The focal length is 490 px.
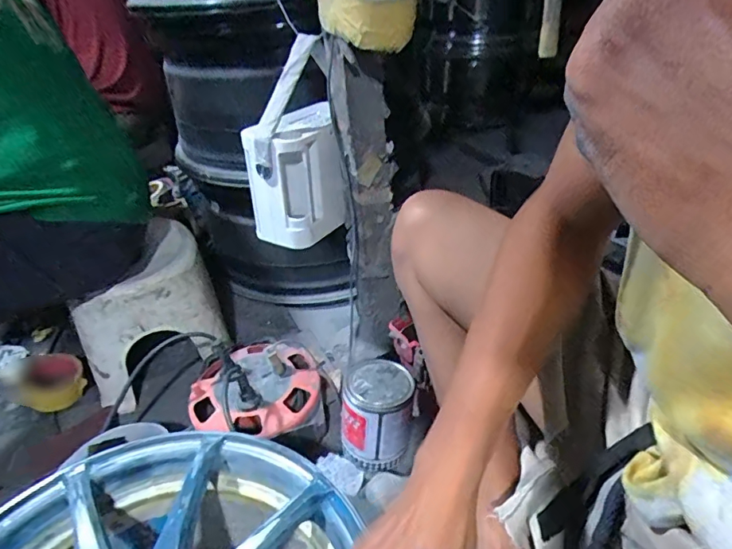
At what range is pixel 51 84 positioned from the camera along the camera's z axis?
0.91 meters

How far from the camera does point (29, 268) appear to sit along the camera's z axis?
24.52 inches

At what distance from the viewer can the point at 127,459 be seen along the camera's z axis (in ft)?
1.74

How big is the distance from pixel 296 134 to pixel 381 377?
0.36 m

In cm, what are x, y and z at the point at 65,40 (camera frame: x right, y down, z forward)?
(-54.2, -42.2, 87.8)

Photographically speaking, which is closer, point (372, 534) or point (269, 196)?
point (372, 534)

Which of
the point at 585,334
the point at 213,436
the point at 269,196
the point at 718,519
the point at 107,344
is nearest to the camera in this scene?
the point at 718,519

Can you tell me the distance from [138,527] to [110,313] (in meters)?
0.32

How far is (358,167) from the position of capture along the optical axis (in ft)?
2.20

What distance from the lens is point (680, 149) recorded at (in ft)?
0.32

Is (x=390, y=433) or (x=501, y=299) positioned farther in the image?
(x=390, y=433)

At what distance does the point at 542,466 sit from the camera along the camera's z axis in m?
0.53

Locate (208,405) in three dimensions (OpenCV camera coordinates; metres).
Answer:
(-0.240, 0.200, 0.742)

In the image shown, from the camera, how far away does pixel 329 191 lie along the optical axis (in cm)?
71.8

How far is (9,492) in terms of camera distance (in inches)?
27.03

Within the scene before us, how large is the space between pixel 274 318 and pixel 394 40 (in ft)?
2.06

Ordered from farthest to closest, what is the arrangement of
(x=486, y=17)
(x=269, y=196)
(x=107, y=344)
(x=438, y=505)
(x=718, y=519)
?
(x=486, y=17) → (x=107, y=344) → (x=269, y=196) → (x=438, y=505) → (x=718, y=519)

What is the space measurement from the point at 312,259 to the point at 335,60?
0.48 metres

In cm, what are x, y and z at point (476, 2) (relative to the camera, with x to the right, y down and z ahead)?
(31.0, -75.9, 135.8)

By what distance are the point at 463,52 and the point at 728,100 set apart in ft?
4.88

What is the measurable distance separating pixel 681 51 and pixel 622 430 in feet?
1.17

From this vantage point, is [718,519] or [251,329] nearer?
[718,519]

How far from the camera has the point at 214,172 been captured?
2.930 feet
